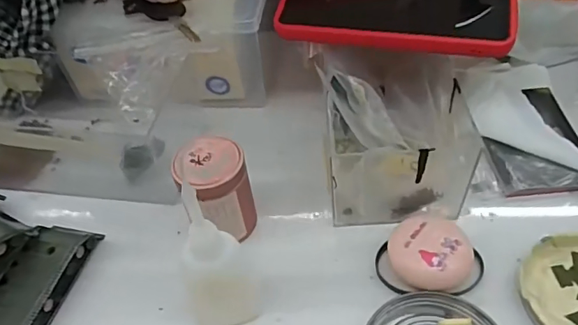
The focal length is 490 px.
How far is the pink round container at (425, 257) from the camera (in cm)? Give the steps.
Opposite edges: (386, 252), (473, 252)
Physical size ≈ 5.3 cm
Size in pixels = 473 - 386 = 87 px
Depth = focal length * physical size / size in pixels = 490 * 5.3 / 87 = 29.9 cm
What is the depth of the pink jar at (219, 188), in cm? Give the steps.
Opposite edges: (220, 136), (220, 230)
Physical size ≈ 6.1 cm
Size in pixels = 230 - 136 = 94 px
Depth = focal length * physical size / size in pixels = 490 * 6.1 / 94 = 31.8 cm
